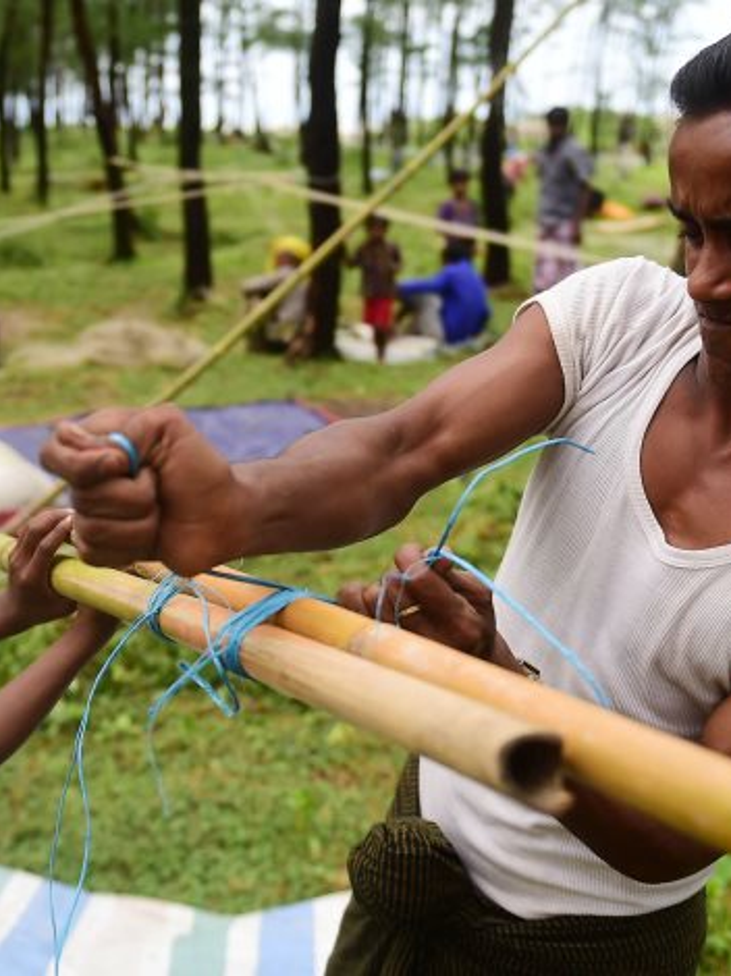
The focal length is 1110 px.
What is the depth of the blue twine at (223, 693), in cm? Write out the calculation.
Endpoints: (313, 591), (160, 802)
Physical size ≈ 27.5 cm
Size in pixels = √((313 − 160)² + (802 − 591)²) = 261 px
Distance from the camera = focal length × physical size / size in pixels = 1110 × 27.5 / 261 = 117.0 cm
